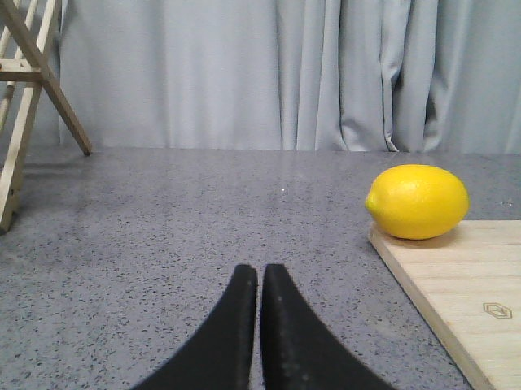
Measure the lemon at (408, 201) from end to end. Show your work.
True size ~ 8.5 cm
Opposite edges: (365, 201), (469, 201)
Size in pixels = 469 - 365 = 104 px
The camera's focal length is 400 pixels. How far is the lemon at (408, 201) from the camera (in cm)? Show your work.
Distance from the camera = focal length * true size / size in pixels = 400 * 8.5 / 104 = 32.7 cm
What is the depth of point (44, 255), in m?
0.346
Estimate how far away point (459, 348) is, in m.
0.233
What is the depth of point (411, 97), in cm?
67.4
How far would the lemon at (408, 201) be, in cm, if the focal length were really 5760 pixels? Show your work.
Distance from the camera = focal length * true size / size in pixels = 5760 * 8.5 / 104 = 470.8 cm
